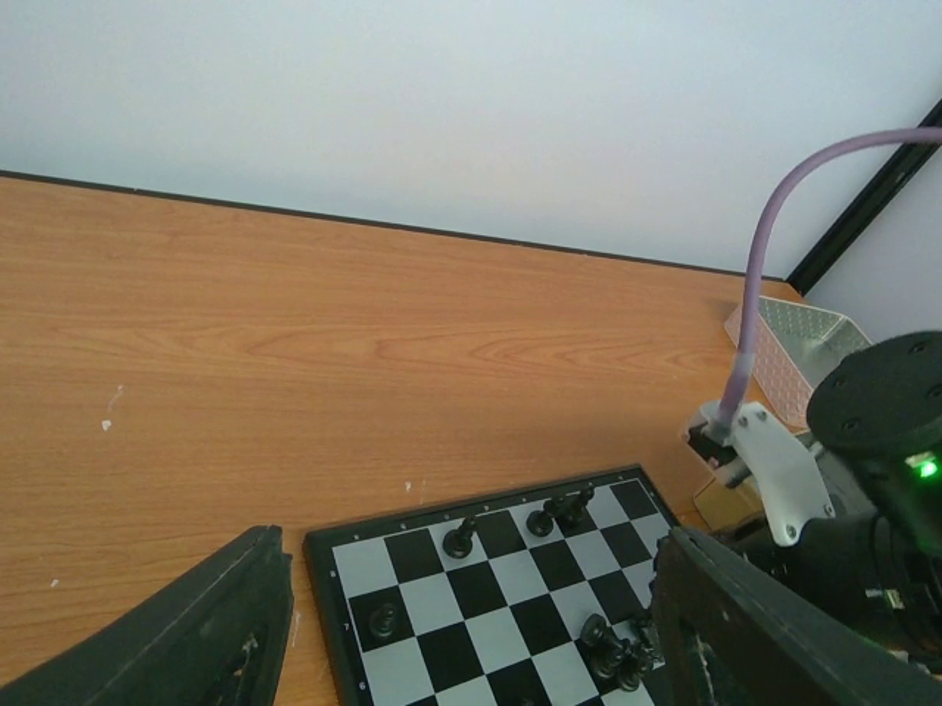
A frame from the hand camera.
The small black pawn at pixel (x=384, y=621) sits 26 centimetres from the gripper's fingertips.
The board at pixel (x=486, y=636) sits 28 centimetres from the gripper's fingertips.
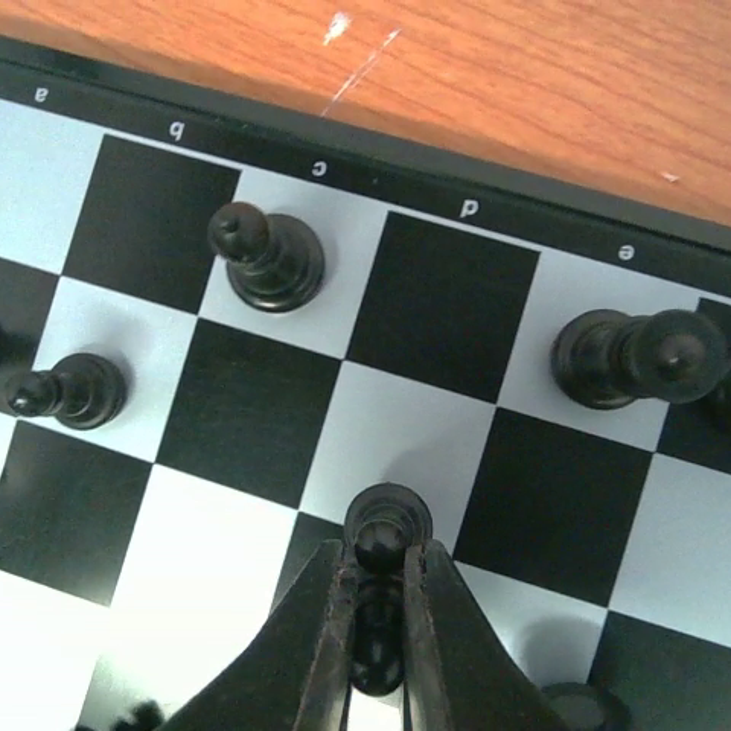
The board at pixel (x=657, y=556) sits 6 centimetres from the gripper's fingertips.
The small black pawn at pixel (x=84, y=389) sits 7 centimetres from the gripper's fingertips.
